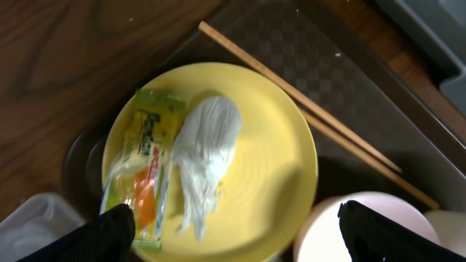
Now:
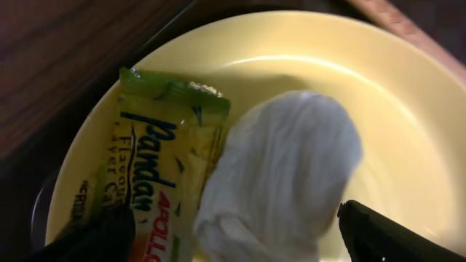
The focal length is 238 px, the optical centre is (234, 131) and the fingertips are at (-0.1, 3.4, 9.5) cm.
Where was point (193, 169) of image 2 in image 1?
[169, 134]
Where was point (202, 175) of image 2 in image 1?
[173, 136]
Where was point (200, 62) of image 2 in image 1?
[171, 85]
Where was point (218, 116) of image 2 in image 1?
[180, 110]
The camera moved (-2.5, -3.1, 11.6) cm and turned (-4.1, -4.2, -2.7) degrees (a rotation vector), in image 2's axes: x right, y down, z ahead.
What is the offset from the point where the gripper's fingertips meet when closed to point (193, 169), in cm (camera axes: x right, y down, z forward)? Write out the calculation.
Match in image 1: (169, 134)
Lens distortion: small
Corrected for the turn = (169, 134) rotated by (4.1, 4.2, 2.7) degrees = (188, 114)
Disparity in y = 114 - 169 = -55 px
Pixels from centre = 114 - 131 = -17 px
Depth = (focal length * move down - pixels from centre * move ahead) / disparity = (238 * (-3.1) - (-17) * 11.6) / (-55) = (-737.8 - (-197.2)) / (-55) = -540.6 / (-55) = 9.8 cm
Right of the camera = (x - centre x) * depth / focal length = (193 - 234) * 9.8 / 238 = -1.7 cm
Down from the camera = (y - centre y) * depth / focal length = (169 - 131) * 9.8 / 238 = 1.6 cm
Offset = (right, down, depth) - fingertips = (-1.7, 1.6, 9.8) - (-0.1, 3.4, 9.5) = (-1.6, -1.8, 0.3) cm
Between the fingers? maybe
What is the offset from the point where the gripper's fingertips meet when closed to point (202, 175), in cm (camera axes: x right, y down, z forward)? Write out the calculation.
Match in image 1: (173, 136)
Lens distortion: small
Corrected for the turn = (173, 136) rotated by (4.1, 4.2, 2.7) degrees = (191, 117)
Disparity in y = 117 - 175 = -58 px
Pixels from centre = 117 - 131 = -14 px
Depth = (focal length * move down - pixels from centre * move ahead) / disparity = (238 * (-3.1) - (-14) * 11.6) / (-58) = (-737.8 - (-162.4)) / (-58) = -575.4 / (-58) = 9.9 cm
Right of the camera = (x - centre x) * depth / focal length = (202 - 234) * 9.9 / 238 = -1.3 cm
Down from the camera = (y - centre y) * depth / focal length = (175 - 131) * 9.9 / 238 = 1.8 cm
Offset = (right, down, depth) - fingertips = (-1.3, 1.8, 9.9) - (-0.1, 3.4, 9.5) = (-1.2, -1.6, 0.4) cm
Between the fingers? maybe
